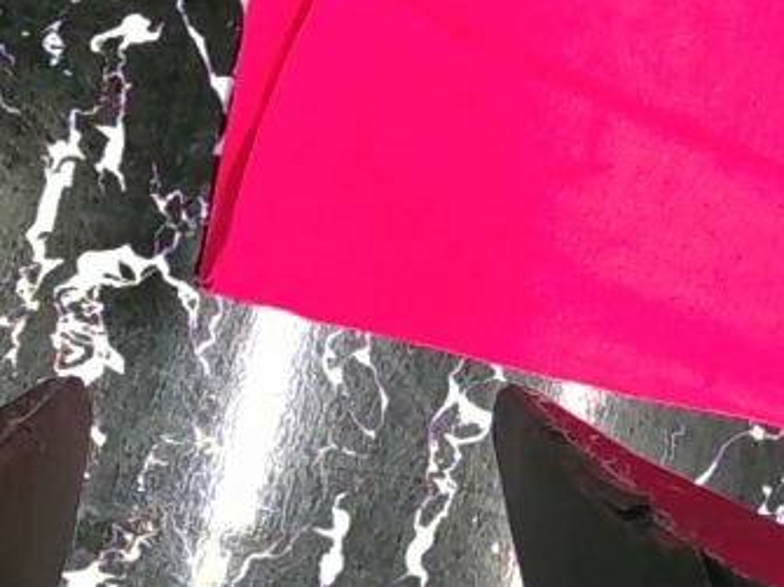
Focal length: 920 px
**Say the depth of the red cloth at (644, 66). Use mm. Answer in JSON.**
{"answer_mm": 336}

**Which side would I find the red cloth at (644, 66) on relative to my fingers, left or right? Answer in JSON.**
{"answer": "right"}

